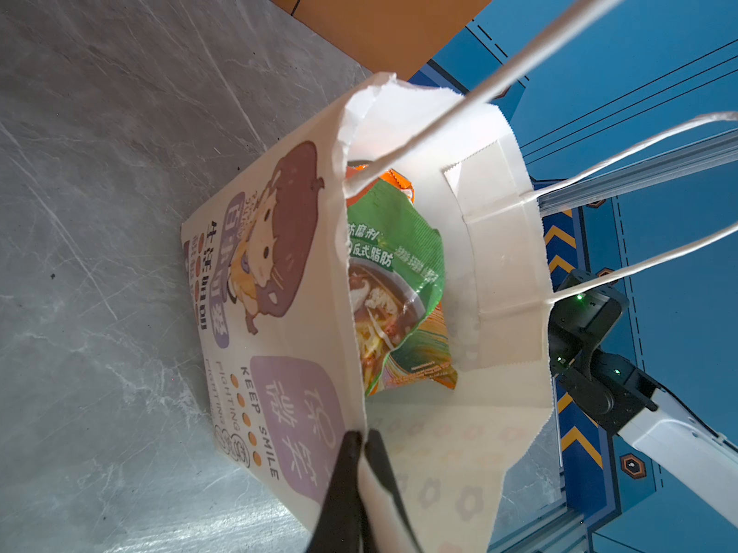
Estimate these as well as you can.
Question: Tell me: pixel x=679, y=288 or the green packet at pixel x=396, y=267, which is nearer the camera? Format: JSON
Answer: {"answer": "green packet at pixel x=396, y=267"}

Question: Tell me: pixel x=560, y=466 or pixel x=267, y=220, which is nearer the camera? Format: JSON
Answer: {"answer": "pixel x=267, y=220"}

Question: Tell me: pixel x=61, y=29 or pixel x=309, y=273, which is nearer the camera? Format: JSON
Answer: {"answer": "pixel x=309, y=273"}

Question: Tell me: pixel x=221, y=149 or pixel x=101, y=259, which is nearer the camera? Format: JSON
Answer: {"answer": "pixel x=101, y=259"}

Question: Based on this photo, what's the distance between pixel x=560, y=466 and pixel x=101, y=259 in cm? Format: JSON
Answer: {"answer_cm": 91.6}

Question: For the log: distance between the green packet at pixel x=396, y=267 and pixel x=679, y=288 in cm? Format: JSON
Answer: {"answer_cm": 81.8}

